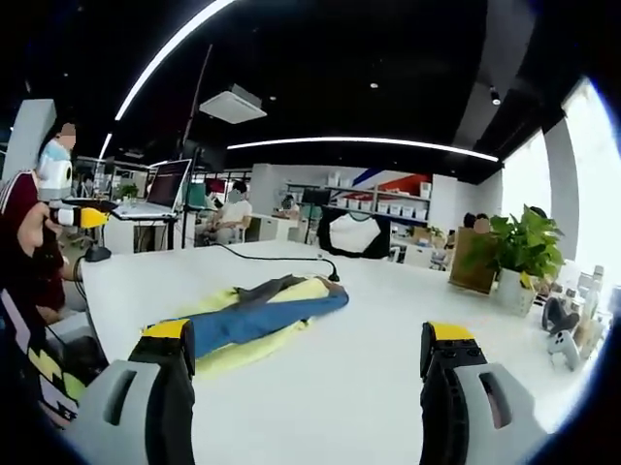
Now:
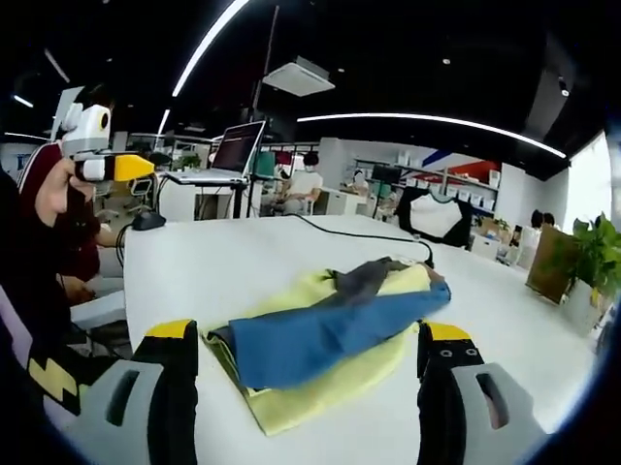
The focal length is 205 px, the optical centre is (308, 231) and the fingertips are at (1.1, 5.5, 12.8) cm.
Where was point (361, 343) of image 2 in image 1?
[247, 335]
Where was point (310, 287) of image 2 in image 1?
[220, 299]
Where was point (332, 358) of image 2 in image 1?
[220, 344]
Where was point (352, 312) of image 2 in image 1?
[243, 314]
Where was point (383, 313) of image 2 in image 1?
[271, 314]
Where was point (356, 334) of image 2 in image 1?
[243, 329]
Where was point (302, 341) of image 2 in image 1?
[202, 332]
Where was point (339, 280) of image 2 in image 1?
[241, 294]
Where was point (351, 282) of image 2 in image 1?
[252, 295]
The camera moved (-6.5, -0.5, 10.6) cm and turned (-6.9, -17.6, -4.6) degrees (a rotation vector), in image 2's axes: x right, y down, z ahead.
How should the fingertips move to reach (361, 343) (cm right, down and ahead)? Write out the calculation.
Same point in image 1: (247, 335)
Lens distortion: too large to triangulate
Depth by eye ≈ 18.1 cm
Right of the camera ≈ 5.4 cm
Down from the camera ≈ 11.4 cm
From the fingertips = (right, down, depth) - fingertips = (5.4, 11.4, 18.1) - (1.1, 5.5, 12.8) = (4.3, 5.9, 5.3) cm
Between the fingers? no
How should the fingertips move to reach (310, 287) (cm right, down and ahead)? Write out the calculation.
Same point in image 1: (220, 299)
Lens distortion: too large to triangulate
Depth by eye ≈ 29.1 cm
Right of the camera ≈ 0.4 cm
Down from the camera ≈ 8.1 cm
From the fingertips = (right, down, depth) - fingertips = (0.4, 8.1, 29.1) - (1.1, 5.5, 12.8) = (-0.7, 2.6, 16.3) cm
Between the fingers? no
